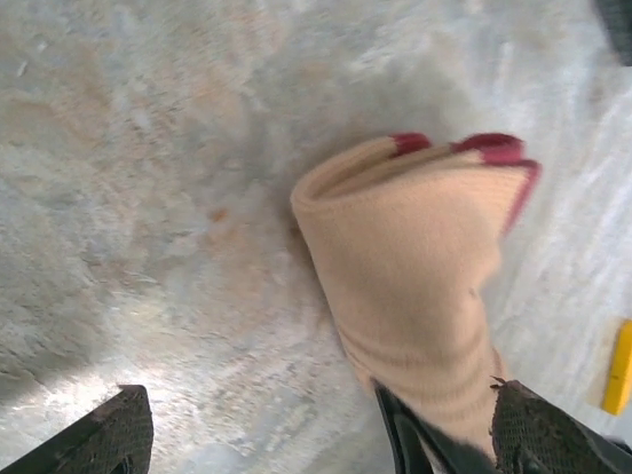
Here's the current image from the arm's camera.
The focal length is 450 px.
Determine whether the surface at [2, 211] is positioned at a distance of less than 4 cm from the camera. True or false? false
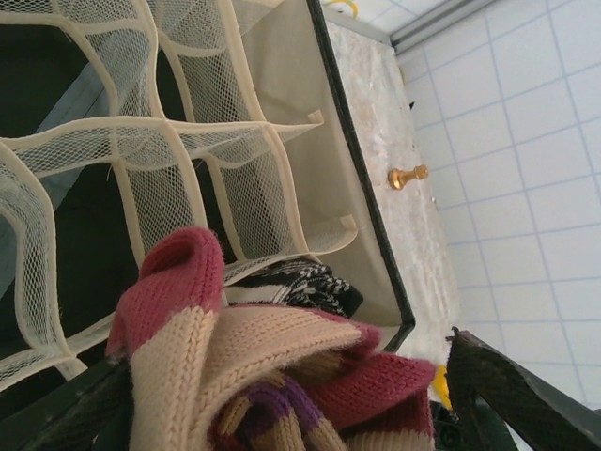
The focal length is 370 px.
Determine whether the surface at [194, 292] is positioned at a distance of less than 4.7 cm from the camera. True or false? false
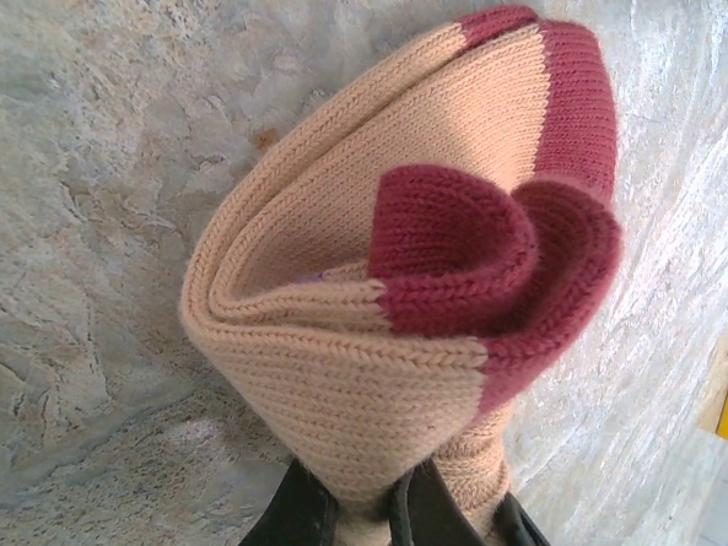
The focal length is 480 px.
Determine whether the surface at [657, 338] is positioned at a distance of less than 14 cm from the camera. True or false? false
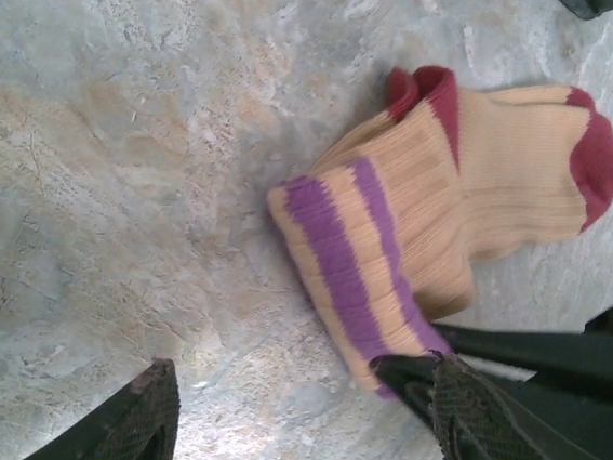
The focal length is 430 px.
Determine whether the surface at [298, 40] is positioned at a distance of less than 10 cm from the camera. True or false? false
